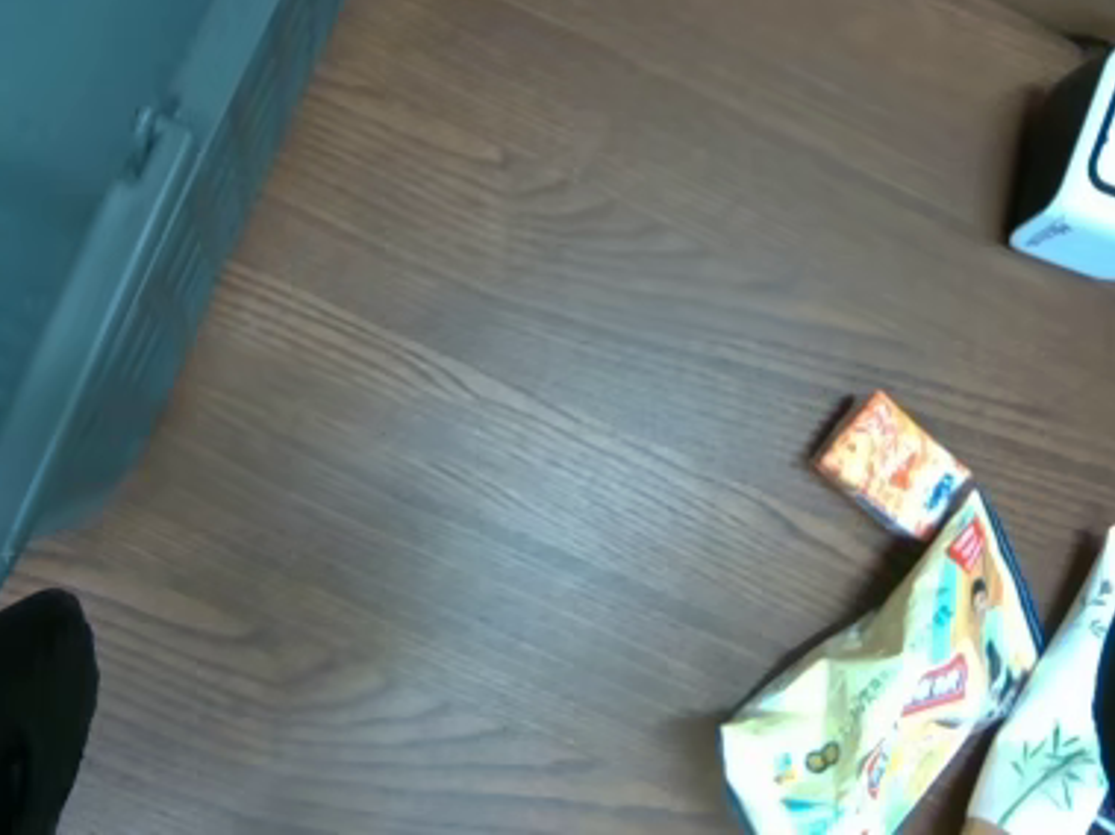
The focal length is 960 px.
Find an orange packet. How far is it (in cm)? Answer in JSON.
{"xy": [884, 463], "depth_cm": 52.7}
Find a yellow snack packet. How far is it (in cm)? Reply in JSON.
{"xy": [851, 730], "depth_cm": 47.6}
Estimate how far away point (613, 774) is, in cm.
49.1
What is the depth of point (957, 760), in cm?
52.9
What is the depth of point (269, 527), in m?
0.481
